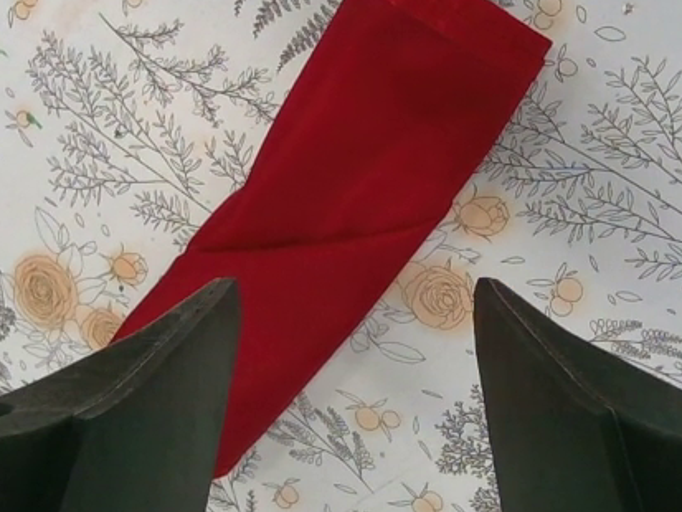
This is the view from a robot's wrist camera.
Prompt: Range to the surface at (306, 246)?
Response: Depth: 0.264 m.

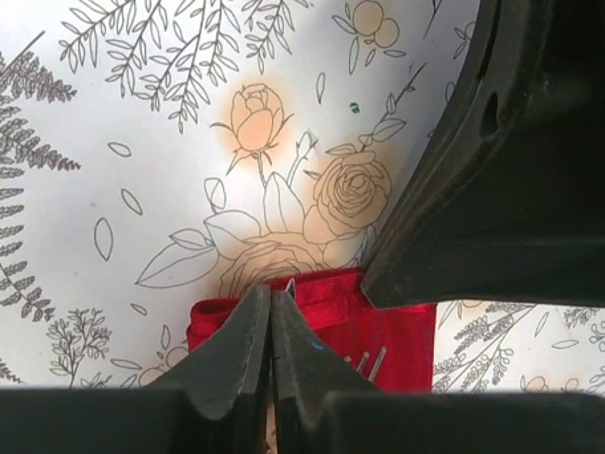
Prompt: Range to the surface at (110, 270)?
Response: Depth: 0.149 m.

